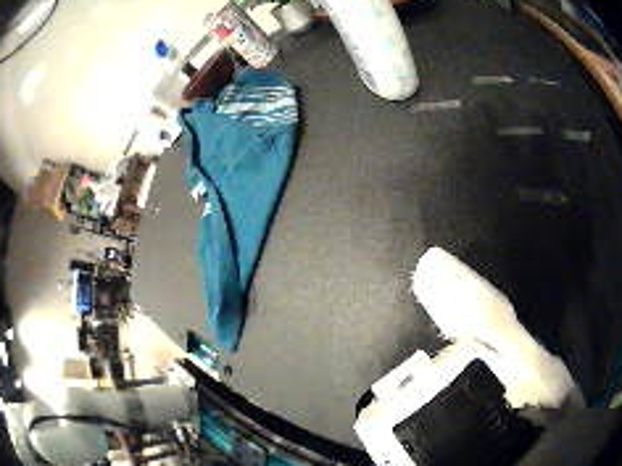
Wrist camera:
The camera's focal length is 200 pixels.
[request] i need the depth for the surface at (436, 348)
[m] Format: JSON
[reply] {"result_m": 0.111}
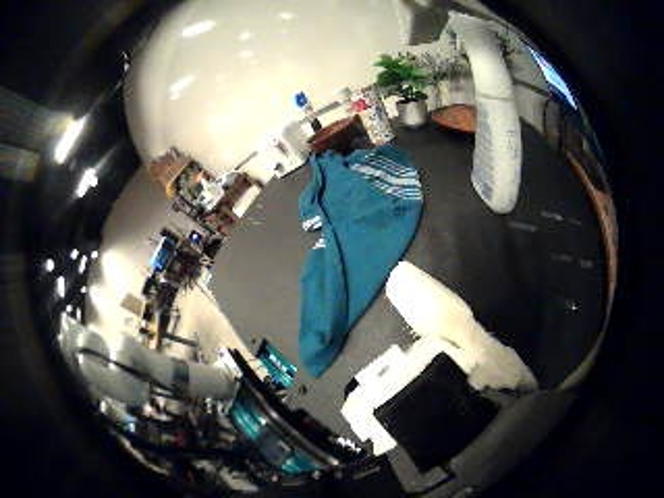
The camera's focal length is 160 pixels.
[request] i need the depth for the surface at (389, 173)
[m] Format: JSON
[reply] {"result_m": 0.267}
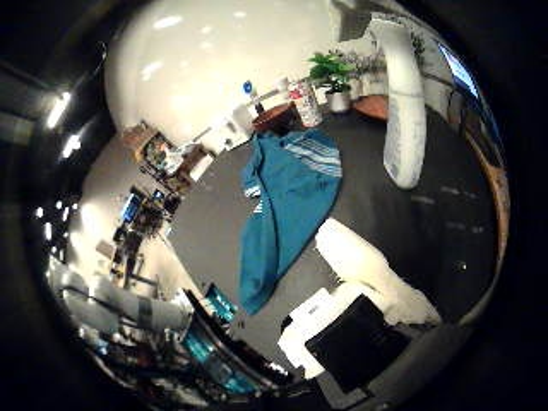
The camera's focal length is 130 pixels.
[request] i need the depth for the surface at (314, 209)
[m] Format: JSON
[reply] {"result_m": 0.224}
